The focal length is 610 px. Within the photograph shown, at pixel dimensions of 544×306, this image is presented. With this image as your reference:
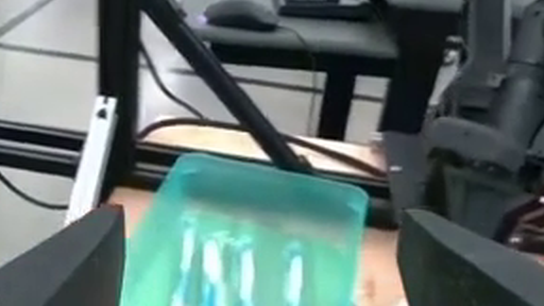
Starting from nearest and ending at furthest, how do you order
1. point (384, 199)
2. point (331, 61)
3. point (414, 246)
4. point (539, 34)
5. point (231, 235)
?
point (414, 246) → point (539, 34) → point (231, 235) → point (384, 199) → point (331, 61)

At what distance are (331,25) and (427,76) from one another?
17.7 cm

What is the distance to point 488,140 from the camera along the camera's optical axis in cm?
40.6

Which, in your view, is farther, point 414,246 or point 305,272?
point 305,272

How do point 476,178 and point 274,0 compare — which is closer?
point 476,178

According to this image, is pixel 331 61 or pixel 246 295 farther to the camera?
pixel 331 61

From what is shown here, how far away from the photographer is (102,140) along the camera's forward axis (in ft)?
1.984

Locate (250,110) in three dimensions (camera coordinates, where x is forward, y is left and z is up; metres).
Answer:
(0.618, 0.023, 0.043)

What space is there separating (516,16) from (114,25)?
38.0 cm

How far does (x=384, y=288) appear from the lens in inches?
23.11

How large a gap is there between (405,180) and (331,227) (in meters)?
0.131

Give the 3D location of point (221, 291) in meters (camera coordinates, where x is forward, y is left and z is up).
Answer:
(0.533, 0.044, -0.119)

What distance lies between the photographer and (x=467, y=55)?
1.994 feet

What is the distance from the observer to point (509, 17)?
594 mm

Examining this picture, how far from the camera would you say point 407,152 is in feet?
2.515

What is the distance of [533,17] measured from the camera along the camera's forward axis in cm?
45.2

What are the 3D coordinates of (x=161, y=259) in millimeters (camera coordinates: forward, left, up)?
(565, 103, -98)

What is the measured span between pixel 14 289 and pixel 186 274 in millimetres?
488

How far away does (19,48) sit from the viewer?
2888 mm

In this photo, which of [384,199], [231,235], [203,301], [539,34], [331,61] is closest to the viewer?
[539,34]

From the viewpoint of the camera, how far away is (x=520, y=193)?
44.6cm

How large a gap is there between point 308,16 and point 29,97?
1.775 metres

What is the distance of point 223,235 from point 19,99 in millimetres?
2119
